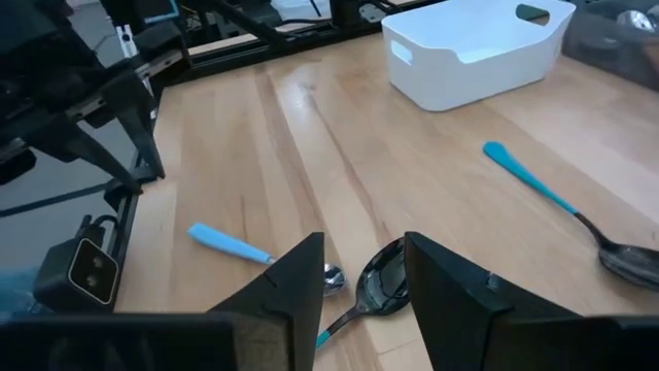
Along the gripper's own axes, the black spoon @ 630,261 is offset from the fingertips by 18.3 cm to the right, 6.5 cm down and 8.7 cm forward.
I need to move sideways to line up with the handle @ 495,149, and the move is 15.5 cm to the right.
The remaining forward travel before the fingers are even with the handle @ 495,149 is 23.2 cm.
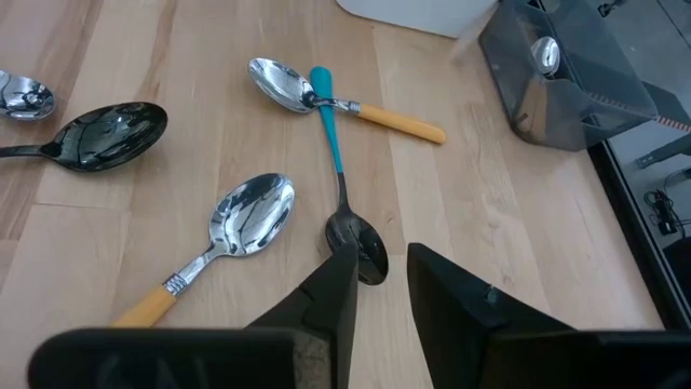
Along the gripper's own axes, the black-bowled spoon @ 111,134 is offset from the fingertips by 14.7 cm to the left, 1.9 cm up and 10.5 cm forward.
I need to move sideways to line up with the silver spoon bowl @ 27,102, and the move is 19.2 cm to the left.
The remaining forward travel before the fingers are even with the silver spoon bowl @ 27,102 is 10.7 cm.
